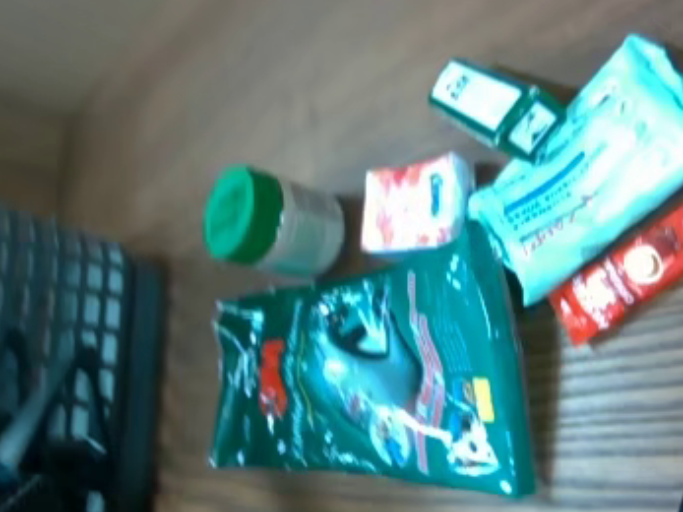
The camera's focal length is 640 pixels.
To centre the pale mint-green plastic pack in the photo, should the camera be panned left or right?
right
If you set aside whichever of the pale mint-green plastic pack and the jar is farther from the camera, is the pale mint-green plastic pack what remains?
yes
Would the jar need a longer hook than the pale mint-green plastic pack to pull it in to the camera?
yes
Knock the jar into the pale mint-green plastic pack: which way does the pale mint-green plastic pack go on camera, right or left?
right
